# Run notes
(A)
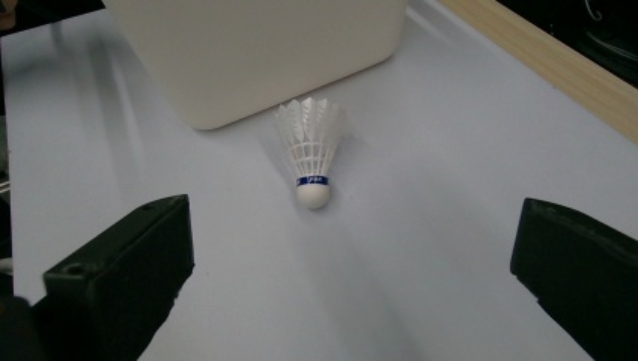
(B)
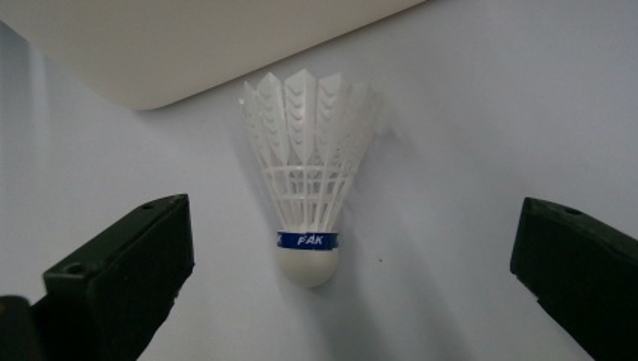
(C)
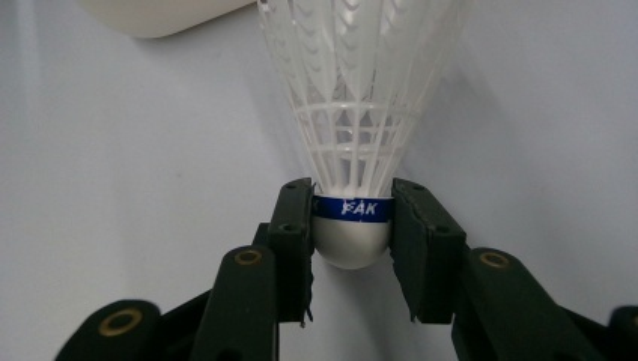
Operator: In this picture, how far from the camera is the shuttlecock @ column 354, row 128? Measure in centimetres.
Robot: 7.2 centimeters
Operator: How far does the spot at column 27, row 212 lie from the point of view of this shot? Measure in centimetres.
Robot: 14.1 centimeters
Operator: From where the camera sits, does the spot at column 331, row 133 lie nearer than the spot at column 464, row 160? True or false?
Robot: true
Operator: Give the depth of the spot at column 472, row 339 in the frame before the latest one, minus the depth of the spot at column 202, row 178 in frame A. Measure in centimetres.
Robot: -15.9 centimeters
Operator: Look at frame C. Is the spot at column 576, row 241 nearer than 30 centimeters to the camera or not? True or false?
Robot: true
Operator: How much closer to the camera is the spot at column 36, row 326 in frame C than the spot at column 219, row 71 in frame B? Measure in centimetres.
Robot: 4.9 centimeters
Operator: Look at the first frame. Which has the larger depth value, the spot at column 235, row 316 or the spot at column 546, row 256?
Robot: the spot at column 235, row 316
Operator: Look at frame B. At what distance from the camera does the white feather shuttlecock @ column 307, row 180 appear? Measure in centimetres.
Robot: 12.4 centimeters
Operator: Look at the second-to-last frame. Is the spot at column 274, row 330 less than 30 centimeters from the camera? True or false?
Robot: true
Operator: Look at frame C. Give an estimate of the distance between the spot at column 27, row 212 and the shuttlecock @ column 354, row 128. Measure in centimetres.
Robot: 15.3 centimeters
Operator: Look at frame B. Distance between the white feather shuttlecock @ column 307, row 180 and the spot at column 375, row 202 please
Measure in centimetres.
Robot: 4.6 centimeters
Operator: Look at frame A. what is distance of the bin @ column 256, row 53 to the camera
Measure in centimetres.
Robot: 26.3 centimeters
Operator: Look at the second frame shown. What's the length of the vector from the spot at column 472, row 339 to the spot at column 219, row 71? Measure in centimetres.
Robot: 17.3 centimeters
